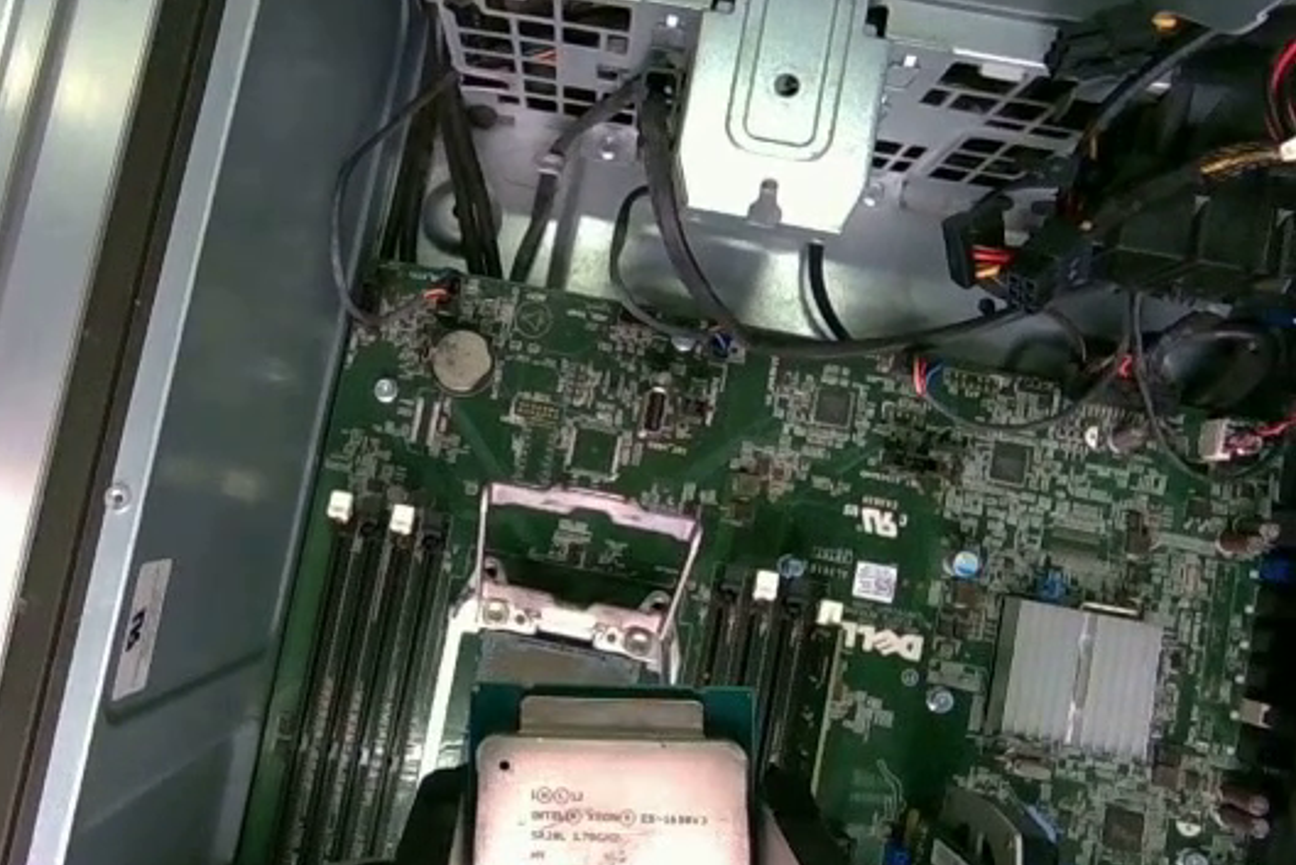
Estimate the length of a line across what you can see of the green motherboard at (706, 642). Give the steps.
True span ~ 30.4 cm
Opposite edges: (298, 576), (1238, 729)
Apparent span = sqrt((1238 - 298)**2 + (729 - 576)**2) = 952 px
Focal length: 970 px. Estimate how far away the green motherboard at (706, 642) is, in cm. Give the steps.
Distance from the camera = focal length * true span / apparent span = 970 * 30.4 / 952 = 31.0 cm
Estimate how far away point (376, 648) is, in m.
0.317
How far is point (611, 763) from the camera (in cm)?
14.9
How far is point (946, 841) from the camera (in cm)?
27.2
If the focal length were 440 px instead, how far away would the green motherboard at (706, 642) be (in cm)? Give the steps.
Distance from the camera = focal length * true span / apparent span = 440 * 30.4 / 952 = 14.1 cm
